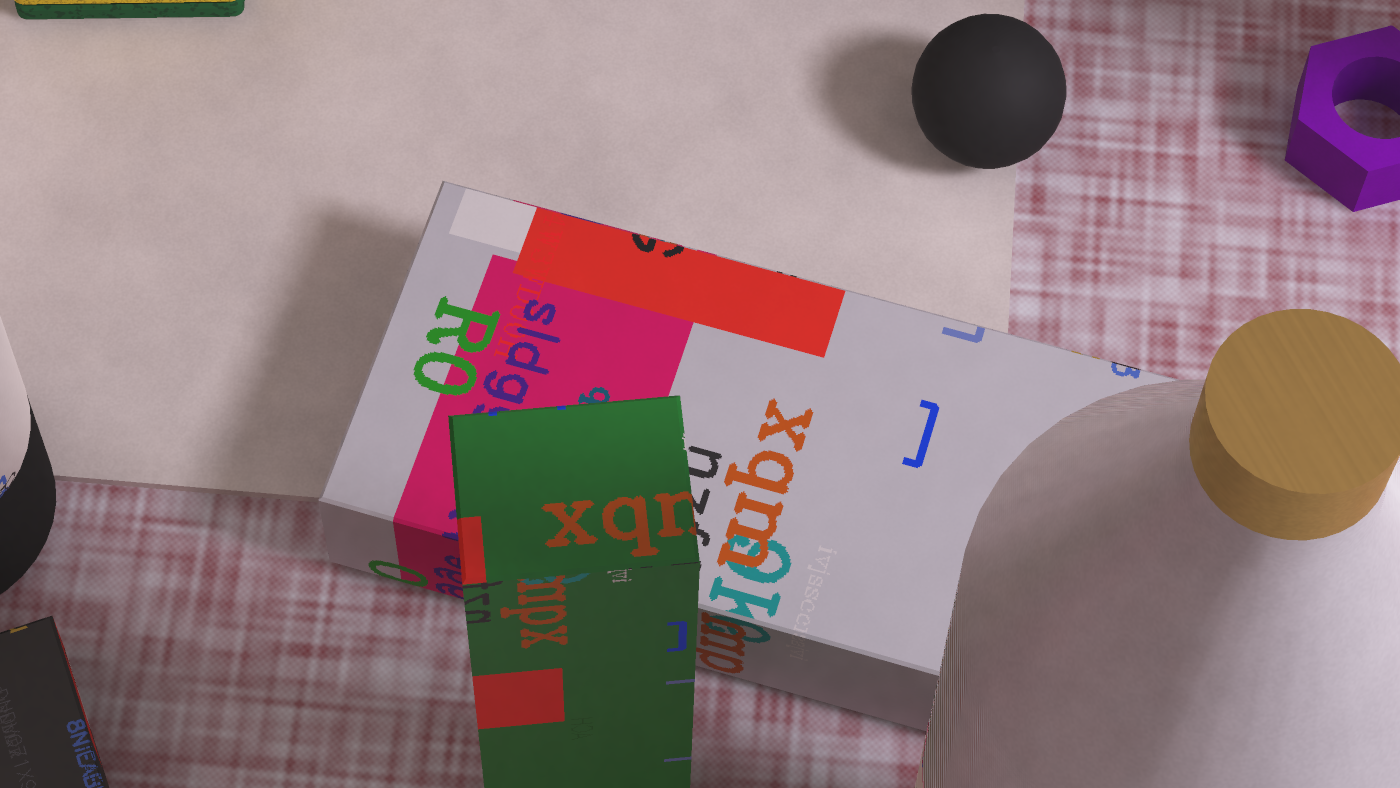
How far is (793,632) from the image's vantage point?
77.3 centimetres

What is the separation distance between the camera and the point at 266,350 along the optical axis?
84.2cm

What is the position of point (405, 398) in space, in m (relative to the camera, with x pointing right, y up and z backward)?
(-0.069, -0.001, -0.797)

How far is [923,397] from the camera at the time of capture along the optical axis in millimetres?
800

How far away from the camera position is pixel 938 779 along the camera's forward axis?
60.9 cm

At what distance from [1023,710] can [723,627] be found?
0.778ft

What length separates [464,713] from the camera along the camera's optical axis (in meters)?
0.80

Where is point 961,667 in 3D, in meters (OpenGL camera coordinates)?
(0.043, -0.045, -0.565)

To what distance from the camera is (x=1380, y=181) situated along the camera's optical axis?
858 millimetres

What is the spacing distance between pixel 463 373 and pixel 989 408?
0.404ft

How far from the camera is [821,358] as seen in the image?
804 mm

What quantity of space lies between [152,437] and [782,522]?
160 mm

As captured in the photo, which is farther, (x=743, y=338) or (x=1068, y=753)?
(x=743, y=338)

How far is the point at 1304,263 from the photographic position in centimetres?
86.2

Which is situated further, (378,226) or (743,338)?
(378,226)

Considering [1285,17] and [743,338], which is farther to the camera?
[1285,17]
